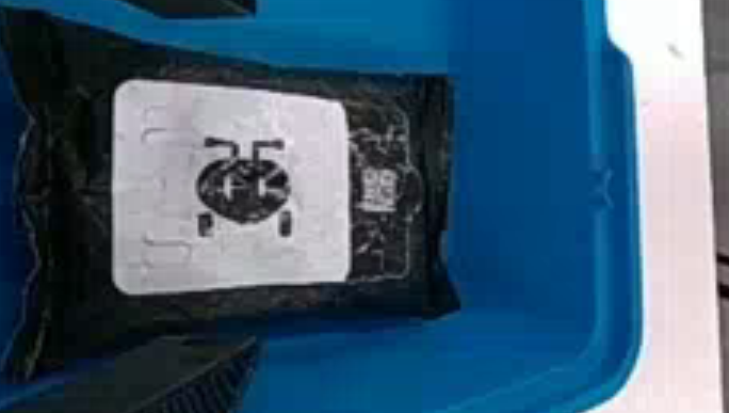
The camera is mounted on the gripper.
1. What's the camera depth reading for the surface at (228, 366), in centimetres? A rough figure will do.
17 centimeters, roughly.
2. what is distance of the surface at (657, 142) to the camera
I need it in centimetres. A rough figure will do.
37 centimeters.
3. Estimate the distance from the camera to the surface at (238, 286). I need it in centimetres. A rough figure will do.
That's 21 centimeters.
